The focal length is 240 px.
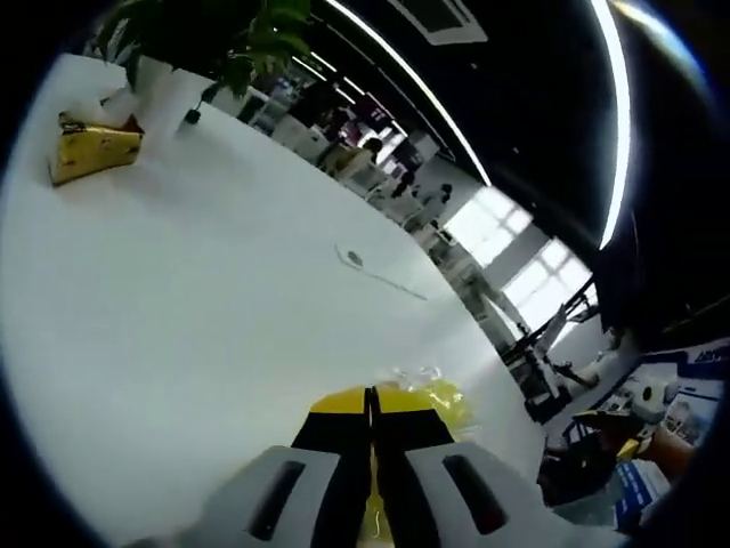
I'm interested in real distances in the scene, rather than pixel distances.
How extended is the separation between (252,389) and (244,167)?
1.409ft

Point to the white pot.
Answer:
(171, 97)

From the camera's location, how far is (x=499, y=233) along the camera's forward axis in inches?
192.30

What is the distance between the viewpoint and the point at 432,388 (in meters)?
0.25

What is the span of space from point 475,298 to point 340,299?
4.88 metres

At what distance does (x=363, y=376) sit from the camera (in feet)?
0.82

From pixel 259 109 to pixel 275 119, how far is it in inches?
9.87

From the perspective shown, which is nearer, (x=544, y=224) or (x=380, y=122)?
(x=380, y=122)

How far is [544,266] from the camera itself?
4065mm

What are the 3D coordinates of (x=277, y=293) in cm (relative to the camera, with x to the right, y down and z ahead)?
(-9.9, 2.2, 24.8)

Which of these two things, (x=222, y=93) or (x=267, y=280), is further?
(x=222, y=93)

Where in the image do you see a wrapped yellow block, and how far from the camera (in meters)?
[452, 400], 0.260 meters

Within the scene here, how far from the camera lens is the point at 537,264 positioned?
4.18 m

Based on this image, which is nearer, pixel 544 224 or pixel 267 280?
pixel 267 280

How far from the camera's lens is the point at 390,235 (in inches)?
35.61

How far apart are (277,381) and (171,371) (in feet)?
0.28

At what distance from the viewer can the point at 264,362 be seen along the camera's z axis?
176mm

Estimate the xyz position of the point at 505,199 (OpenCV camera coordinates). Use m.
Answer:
(3.278, -1.791, 4.955)

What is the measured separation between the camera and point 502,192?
16.597ft
